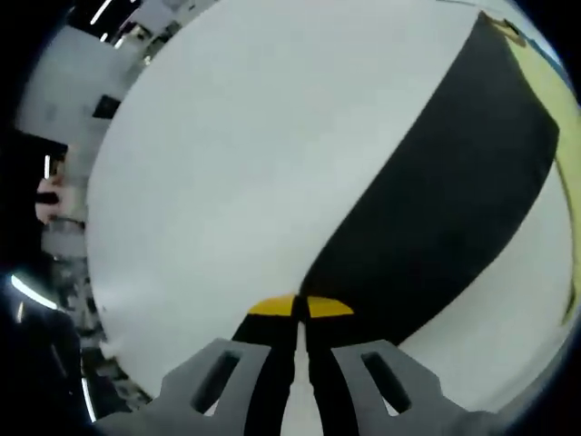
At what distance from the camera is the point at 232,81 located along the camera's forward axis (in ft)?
0.555

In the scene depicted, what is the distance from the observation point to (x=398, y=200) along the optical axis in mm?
107

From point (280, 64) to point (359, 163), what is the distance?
13.2cm

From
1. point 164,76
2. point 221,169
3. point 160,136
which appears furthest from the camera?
point 164,76

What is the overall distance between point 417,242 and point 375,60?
0.149 metres

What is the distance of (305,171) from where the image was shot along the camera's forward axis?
12.9 cm

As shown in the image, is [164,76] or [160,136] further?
[164,76]

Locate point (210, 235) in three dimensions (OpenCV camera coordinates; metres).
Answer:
(-0.077, 0.020, 0.155)

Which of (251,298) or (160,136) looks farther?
(160,136)

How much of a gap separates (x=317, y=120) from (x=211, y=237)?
12.8 centimetres

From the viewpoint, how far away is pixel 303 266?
0.404 ft

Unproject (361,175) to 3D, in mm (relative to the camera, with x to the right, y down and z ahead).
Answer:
(40, -23, 115)

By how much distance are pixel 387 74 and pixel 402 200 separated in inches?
4.06

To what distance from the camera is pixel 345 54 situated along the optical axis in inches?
4.95

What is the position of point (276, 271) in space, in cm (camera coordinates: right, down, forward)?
(-1.5, 4.1, 13.0)

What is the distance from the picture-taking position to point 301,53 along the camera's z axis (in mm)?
142

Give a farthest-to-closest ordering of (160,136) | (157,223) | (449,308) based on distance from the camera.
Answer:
(160,136)
(157,223)
(449,308)

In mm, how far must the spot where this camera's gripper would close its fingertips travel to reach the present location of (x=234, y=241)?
58

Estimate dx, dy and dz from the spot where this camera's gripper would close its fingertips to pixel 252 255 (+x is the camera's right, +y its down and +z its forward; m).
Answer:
(-0.031, -0.019, 0.013)

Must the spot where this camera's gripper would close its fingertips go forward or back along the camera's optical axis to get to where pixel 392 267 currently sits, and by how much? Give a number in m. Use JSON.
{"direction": "back", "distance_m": 0.021}

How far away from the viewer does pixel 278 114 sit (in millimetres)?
142

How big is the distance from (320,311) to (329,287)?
2.9 cm

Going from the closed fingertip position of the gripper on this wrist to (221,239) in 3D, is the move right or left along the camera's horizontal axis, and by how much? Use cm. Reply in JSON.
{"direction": "left", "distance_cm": 6.0}

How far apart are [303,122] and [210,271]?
0.477 ft

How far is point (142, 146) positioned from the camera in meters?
0.243

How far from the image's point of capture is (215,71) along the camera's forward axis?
0.187 metres
